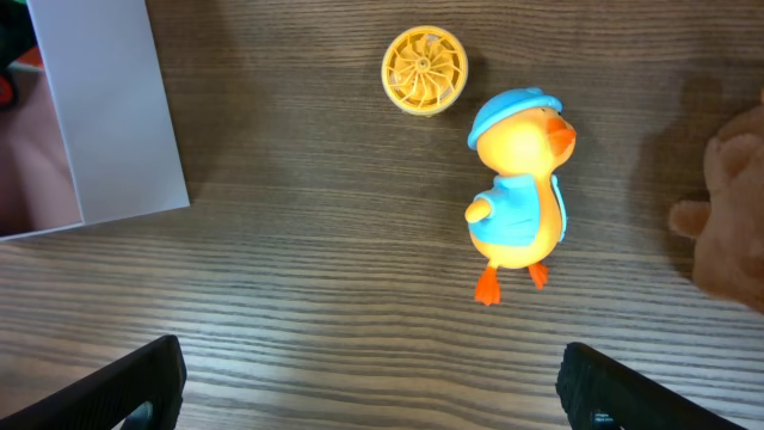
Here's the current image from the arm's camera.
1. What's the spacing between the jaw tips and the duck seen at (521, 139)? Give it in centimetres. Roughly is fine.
Close to 15 cm.
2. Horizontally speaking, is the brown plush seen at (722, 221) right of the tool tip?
yes
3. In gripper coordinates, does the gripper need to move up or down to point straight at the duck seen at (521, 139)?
Shift up.
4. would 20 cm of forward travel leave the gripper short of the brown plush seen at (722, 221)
no
